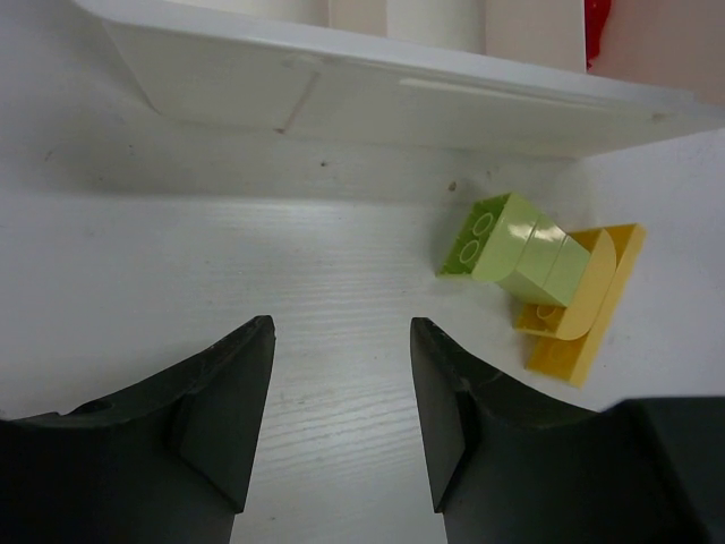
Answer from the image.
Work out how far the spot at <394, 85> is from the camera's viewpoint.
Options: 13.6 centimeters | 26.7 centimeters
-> 13.6 centimeters
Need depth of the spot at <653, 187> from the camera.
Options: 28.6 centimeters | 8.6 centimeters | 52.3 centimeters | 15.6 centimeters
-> 28.6 centimeters
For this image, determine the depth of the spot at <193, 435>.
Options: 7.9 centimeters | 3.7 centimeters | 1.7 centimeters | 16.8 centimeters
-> 7.9 centimeters
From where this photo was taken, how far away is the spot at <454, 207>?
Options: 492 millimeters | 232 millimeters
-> 232 millimeters
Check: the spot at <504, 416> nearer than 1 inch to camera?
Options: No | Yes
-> No
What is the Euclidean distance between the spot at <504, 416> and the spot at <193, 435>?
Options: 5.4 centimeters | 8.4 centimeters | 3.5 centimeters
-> 5.4 centimeters
